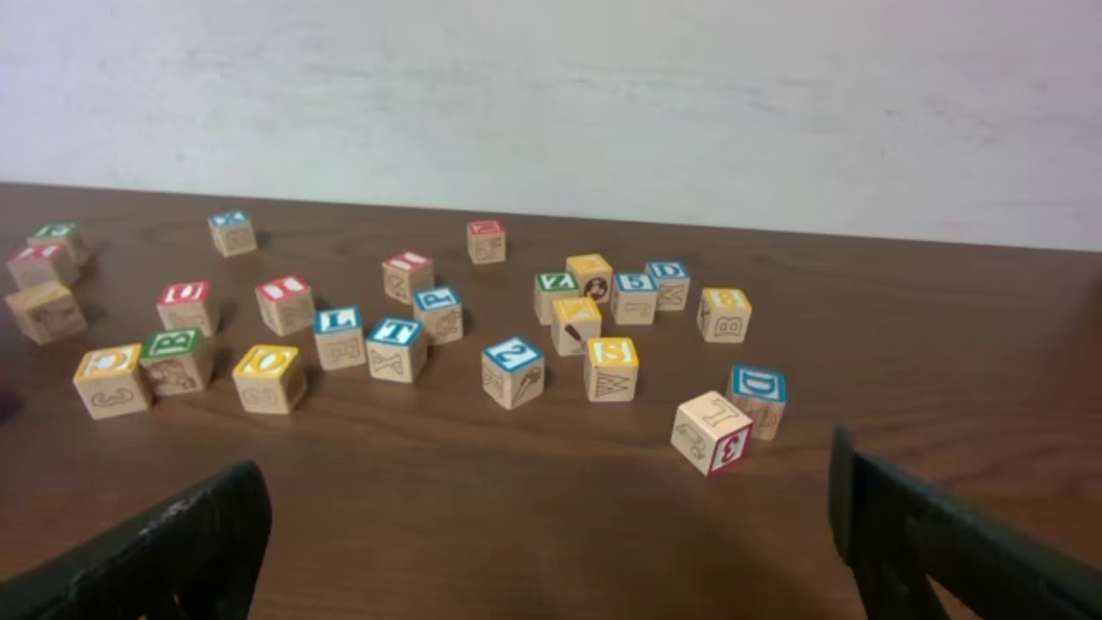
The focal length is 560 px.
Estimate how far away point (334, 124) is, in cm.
58.0
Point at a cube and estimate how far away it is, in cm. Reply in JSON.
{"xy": [109, 381], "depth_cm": 32.1}
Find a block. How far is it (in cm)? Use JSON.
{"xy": [710, 438], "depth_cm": 29.3}
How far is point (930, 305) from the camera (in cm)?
46.8
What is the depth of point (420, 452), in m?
0.32
